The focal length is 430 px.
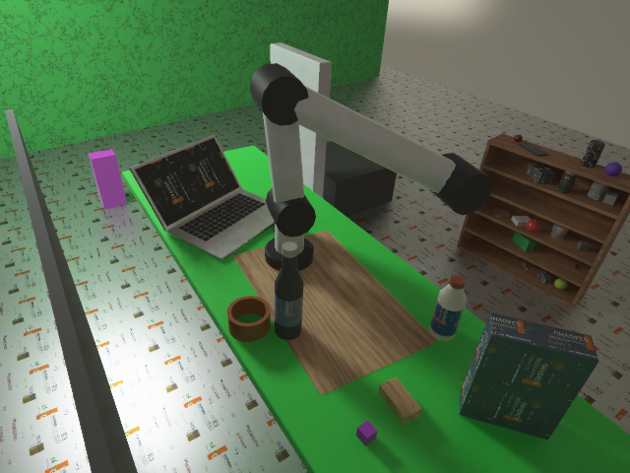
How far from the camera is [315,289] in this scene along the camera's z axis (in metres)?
1.074

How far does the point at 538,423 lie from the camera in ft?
2.478

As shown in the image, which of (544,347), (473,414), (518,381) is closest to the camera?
(544,347)

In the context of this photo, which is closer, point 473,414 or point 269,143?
point 473,414

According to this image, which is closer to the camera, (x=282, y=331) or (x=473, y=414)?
(x=473, y=414)

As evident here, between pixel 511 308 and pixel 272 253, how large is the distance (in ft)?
5.557

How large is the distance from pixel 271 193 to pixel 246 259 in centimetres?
20.0

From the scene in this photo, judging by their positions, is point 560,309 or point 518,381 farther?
point 560,309

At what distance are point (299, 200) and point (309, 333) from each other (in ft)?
1.019

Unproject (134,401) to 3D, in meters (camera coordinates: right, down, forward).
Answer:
(-0.734, 0.670, 1.740)

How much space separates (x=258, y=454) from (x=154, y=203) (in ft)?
3.298

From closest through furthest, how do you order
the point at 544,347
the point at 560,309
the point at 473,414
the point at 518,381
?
the point at 544,347 → the point at 518,381 → the point at 473,414 → the point at 560,309

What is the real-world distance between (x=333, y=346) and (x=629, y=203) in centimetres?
178.2

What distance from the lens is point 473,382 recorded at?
0.748 m

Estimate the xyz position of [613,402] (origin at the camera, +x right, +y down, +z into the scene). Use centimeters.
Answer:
(129.1, 71.7, 185.0)

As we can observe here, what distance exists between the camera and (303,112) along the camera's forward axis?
0.886m

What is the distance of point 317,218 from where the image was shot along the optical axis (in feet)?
4.430

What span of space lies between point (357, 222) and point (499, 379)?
2242 mm

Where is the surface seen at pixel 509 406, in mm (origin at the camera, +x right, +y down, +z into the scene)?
(342, 299, 754)

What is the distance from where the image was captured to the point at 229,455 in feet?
5.178

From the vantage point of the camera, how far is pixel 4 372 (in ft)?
5.972

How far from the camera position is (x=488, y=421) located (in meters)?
0.790

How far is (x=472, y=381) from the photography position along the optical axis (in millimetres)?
748
